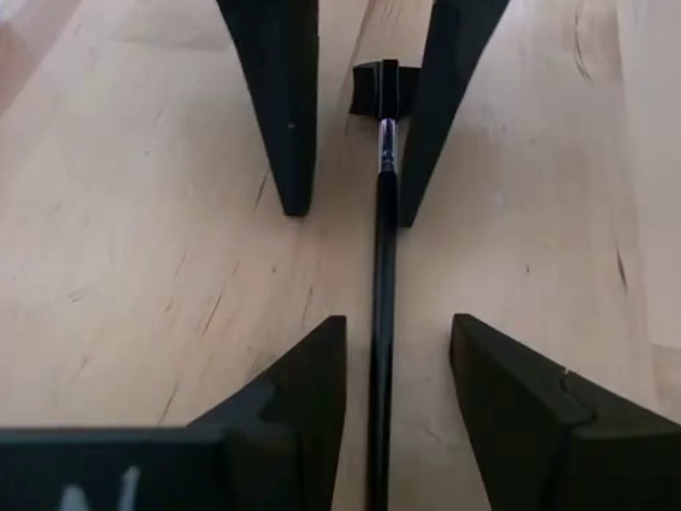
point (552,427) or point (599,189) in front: point (552,427)
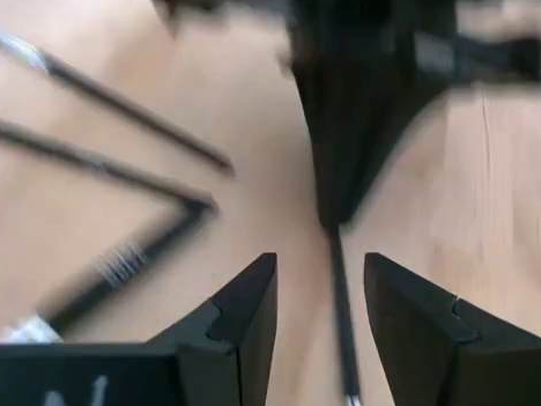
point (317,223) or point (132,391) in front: point (132,391)
